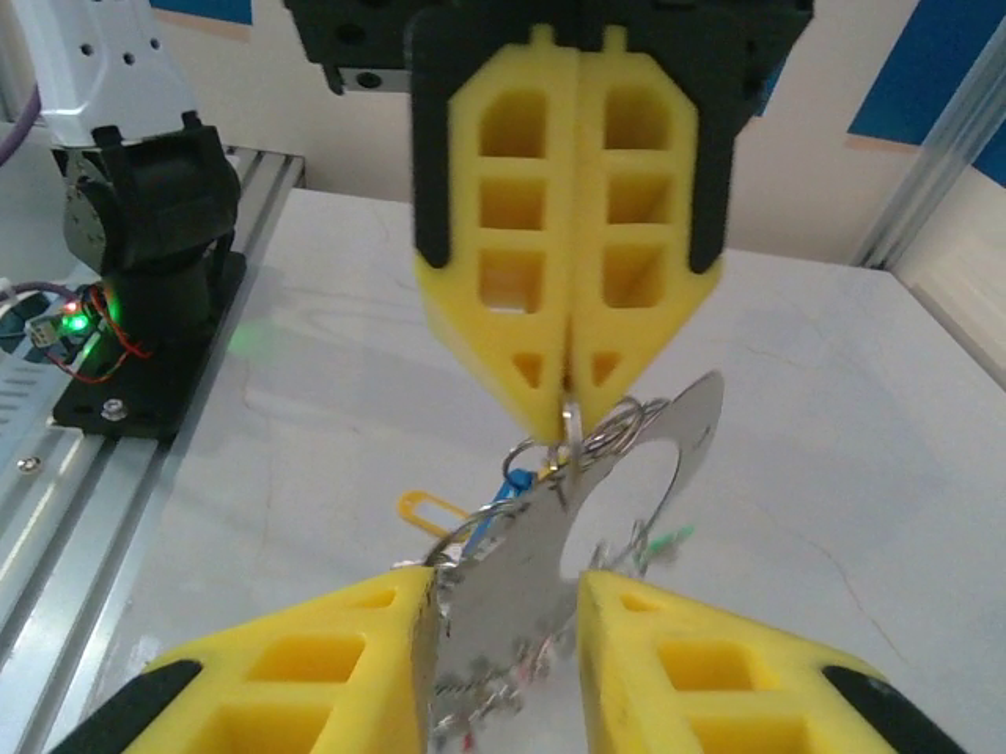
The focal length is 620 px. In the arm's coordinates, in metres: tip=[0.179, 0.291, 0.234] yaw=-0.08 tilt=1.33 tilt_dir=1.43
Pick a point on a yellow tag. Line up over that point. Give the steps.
Yellow tag: at (420, 500)
Going straight down, the gripper lands: below the image
Gap right in the image ≈ -0.004 m
Gap up in the image ≈ 0.181 m
Image right, in the arm's axes = (cos(yaw), sin(yaw)) = (cos(-0.08), sin(-0.08)) = (0.997, -0.080)
Image up, in the arm's axes = (-sin(yaw), cos(yaw)) = (0.080, 0.997)
Move = gap right × image right + gap up × image up = -0.004 × (0.997, -0.080) + 0.181 × (0.080, 0.997) = (0.010, 0.181) m
Goal = tip + move = (0.179, 0.291) + (0.010, 0.181) = (0.189, 0.472) m
Distance to move = √(0.010² + 0.181²) = 0.181 m
Lined up before the move (within 0.02 m)? 0.181 ≥ 0.02, so no
